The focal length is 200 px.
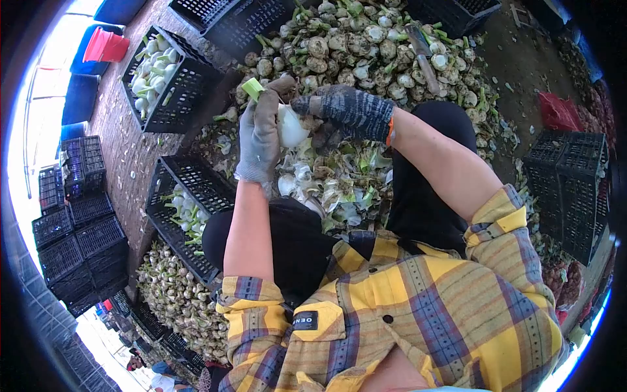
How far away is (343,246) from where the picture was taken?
40.7cm

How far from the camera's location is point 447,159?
0.198 metres

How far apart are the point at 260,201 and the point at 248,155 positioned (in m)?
0.067

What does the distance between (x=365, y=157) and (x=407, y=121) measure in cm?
42.3

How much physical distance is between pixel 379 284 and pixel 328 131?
0.746 feet

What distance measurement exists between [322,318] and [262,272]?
0.375 ft

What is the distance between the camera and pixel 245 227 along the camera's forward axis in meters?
0.269

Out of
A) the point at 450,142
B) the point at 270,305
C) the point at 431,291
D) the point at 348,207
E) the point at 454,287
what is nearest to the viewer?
the point at 454,287

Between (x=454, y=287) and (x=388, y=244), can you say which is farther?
(x=388, y=244)

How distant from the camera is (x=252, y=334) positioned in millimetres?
192

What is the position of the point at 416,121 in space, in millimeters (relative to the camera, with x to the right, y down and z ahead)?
(119, -86, 206)

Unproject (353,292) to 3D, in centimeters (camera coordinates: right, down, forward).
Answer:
(5.3, 13.7, 25.3)

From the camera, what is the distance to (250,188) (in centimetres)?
26.1

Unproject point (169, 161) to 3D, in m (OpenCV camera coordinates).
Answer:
(-0.563, -0.126, 0.619)

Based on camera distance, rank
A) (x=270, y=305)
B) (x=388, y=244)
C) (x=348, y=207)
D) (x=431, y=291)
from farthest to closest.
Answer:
(x=348, y=207) → (x=388, y=244) → (x=270, y=305) → (x=431, y=291)

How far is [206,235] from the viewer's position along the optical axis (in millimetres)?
323

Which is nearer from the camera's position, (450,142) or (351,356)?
(351,356)

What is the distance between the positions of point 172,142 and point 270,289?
0.820 metres

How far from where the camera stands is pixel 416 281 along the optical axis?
0.683 ft

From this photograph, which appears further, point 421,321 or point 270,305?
point 270,305

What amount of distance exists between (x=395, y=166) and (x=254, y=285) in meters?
0.306

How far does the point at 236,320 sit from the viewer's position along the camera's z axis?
0.217 metres

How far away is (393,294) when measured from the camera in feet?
0.714
